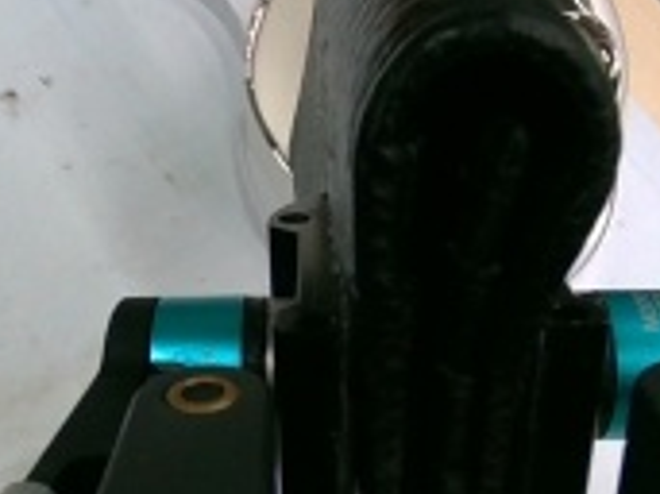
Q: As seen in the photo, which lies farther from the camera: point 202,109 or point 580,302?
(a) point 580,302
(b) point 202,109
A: b
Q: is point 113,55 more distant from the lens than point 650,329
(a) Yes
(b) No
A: a
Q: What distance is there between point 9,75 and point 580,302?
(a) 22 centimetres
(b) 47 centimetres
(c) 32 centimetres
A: c
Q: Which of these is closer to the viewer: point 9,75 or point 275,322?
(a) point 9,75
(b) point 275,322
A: b
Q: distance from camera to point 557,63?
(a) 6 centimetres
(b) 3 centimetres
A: a
